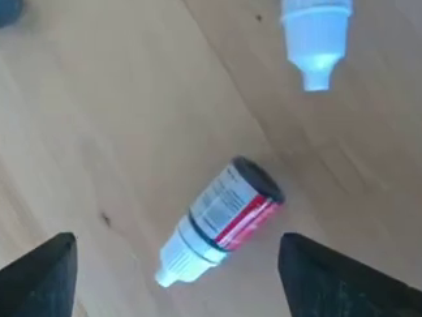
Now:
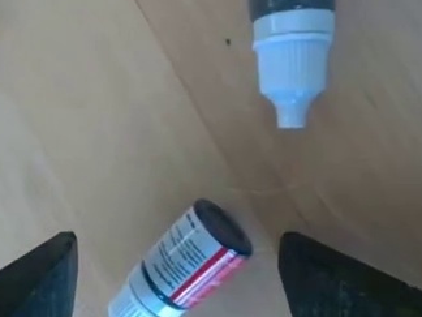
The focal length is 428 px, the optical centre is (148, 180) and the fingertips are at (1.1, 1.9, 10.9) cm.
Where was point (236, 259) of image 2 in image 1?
[271, 205]
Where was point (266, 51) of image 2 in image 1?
[292, 24]
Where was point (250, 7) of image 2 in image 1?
out of view
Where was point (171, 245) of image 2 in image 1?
[214, 195]
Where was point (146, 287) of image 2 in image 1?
[193, 233]
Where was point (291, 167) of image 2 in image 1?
[317, 124]
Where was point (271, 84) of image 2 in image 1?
[298, 52]
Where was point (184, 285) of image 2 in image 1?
[226, 229]
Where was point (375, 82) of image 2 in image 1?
[390, 46]
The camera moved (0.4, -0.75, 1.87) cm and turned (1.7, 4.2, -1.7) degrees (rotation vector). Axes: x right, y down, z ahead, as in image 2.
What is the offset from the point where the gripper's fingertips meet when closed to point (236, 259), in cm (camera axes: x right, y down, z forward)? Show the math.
Match in image 1: (271, 205)
Lens distortion: small
Corrected for the turn = (271, 205) rotated by (-1.7, -4.2, 1.7) degrees = (237, 220)
Disparity in y = 220 - 259 = -39 px
Pixels from centre = 220 - 180 = 40 px
Depth = (focal length * move down - pixels from centre * move ahead) / disparity = (428 * (-0.75) - 40 * 1.87) / (-39) = (-321 - 74.8) / (-39) = -395.8 / (-39) = 10.1 cm
Right of the camera = (x - centre x) * depth / focal length = (236 - 148) * 10.1 / 428 = 2.1 cm
Down from the camera = (y - centre y) * depth / focal length = (259 - 180) * 10.1 / 428 = 1.9 cm
From the fingertips = (right, down, depth) - fingertips = (2.1, 1.9, 10.1) - (1.1, 1.9, 10.9) = (1.0, 0.0, -0.8) cm
Would the fingertips close on that exact spot? yes
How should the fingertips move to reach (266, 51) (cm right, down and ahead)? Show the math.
Match in image 1: (292, 24)
Lens distortion: small
Corrected for the turn = (292, 24) rotated by (-1.7, -4.2, 1.7) degrees = (261, 45)
Disparity in y = 45 - 51 = -6 px, too small to triangulate
Depth ≈ 9.1 cm
Right of the camera = (x - centre x) * depth / focal length = (266 - 148) * 9.1 / 428 = 2.5 cm
Down from the camera = (y - centre y) * depth / focal length = (51 - 180) * 9.1 / 428 = -2.7 cm
From the fingertips = (right, down, depth) - fingertips = (2.5, -2.7, 9.1) - (1.1, 1.9, 10.9) = (1.4, -4.6, -1.8) cm
Would the fingertips close on that exact spot? no
